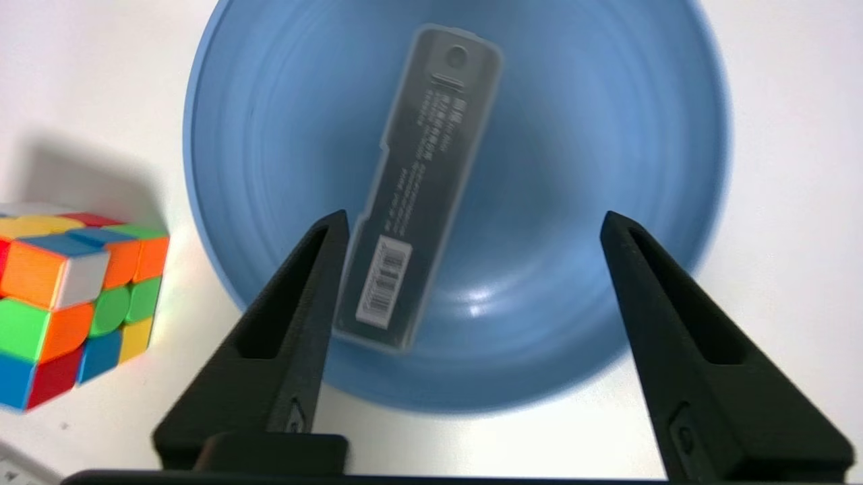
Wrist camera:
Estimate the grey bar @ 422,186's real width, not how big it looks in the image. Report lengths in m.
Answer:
Roughly 0.03 m.
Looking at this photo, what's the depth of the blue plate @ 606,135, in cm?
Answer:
About 18 cm.
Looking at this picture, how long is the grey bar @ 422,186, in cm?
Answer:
It's about 13 cm long.
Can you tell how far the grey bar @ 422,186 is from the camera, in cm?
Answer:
Approximately 17 cm.
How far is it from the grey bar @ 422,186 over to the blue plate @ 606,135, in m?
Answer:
approx 0.08 m
